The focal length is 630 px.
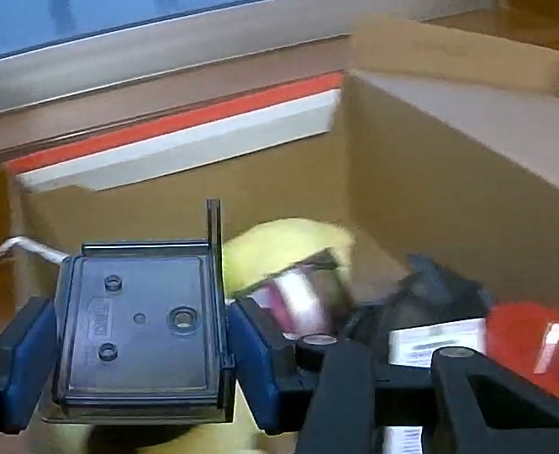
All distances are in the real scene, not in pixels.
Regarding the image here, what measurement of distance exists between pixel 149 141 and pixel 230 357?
28.8cm

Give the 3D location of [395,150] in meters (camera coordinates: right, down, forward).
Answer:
(0.076, -0.047, 0.401)

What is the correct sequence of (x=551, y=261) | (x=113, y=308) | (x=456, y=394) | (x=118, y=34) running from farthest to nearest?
(x=118, y=34)
(x=551, y=261)
(x=113, y=308)
(x=456, y=394)

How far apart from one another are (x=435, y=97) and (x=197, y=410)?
0.317m

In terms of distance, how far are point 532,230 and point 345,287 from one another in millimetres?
102

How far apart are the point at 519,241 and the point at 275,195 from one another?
0.193m

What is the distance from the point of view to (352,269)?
17.01 inches

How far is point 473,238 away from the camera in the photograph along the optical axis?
346 millimetres

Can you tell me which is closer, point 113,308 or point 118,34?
point 113,308

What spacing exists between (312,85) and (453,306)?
205 mm

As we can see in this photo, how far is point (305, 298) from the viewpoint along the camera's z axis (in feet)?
0.984

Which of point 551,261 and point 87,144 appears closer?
point 551,261

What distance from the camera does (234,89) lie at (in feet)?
1.627

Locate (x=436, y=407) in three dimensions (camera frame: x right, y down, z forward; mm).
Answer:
(23, 26, 85)

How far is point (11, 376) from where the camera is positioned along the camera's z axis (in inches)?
3.56

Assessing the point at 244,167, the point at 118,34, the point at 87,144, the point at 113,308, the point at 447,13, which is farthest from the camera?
the point at 447,13

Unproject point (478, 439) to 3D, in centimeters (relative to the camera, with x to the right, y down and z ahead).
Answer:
(2.5, 2.6, 7.1)

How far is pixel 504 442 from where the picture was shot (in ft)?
0.230

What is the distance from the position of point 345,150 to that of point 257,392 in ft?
1.191

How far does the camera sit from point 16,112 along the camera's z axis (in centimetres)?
51.3

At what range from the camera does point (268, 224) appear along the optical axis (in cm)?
41.2

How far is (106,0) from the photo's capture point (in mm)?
526

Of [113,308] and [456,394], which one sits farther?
[113,308]
